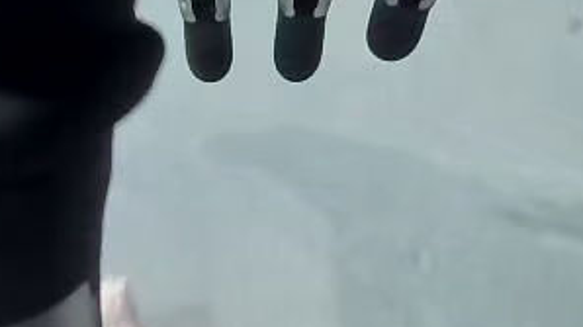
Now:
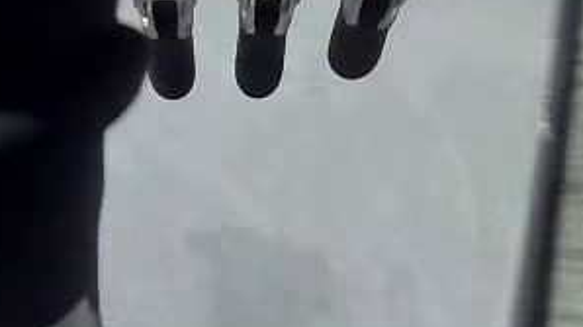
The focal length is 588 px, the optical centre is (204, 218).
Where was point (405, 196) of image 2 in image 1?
out of view
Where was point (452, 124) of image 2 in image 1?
out of view
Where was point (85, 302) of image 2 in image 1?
on the gripper
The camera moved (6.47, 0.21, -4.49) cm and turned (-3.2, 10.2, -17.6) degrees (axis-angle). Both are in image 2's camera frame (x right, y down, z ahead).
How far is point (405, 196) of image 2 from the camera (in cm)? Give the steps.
Same point in image 1: out of view, so can't triangulate
Estimated depth ≈ 44.4 cm
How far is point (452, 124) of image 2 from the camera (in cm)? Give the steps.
Same point in image 1: out of view, so can't triangulate
Estimated depth ≈ 48.1 cm
